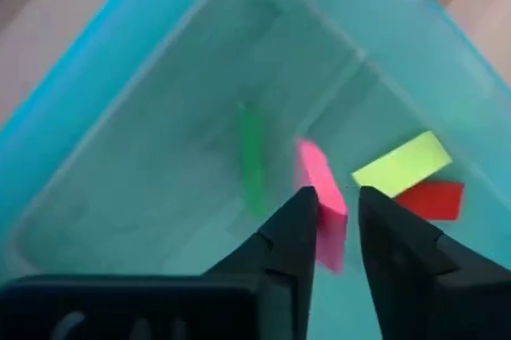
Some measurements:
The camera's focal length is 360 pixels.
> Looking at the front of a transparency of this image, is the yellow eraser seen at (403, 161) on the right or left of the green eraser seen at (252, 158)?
Right.
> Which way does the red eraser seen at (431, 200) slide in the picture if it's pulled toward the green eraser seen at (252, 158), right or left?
Left.
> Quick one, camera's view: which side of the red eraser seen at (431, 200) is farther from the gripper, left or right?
Right.
